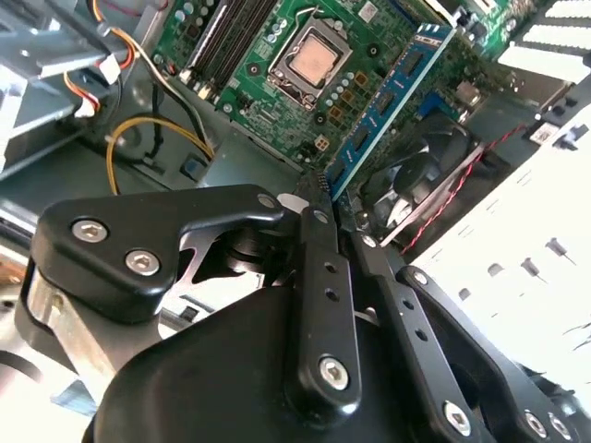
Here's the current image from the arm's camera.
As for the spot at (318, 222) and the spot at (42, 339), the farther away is the spot at (318, 222).
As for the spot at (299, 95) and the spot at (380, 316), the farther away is the spot at (299, 95).
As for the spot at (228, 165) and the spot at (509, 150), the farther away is the spot at (228, 165).
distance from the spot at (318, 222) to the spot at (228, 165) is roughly 18 cm
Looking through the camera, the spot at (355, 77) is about 32 cm away.
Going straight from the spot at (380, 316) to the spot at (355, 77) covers 27 cm.
